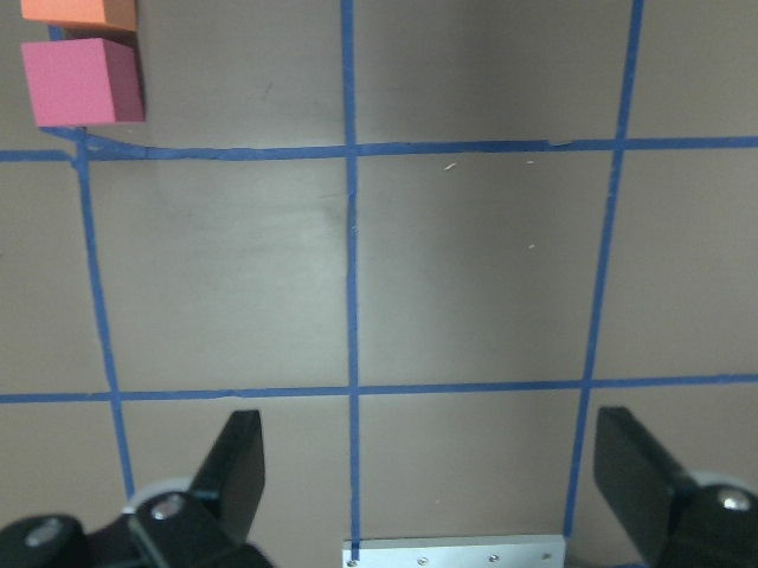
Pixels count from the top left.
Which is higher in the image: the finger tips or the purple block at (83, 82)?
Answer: the purple block at (83, 82)
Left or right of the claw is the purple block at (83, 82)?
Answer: left
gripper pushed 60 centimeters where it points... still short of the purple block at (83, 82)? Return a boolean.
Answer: false
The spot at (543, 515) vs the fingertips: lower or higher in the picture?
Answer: lower
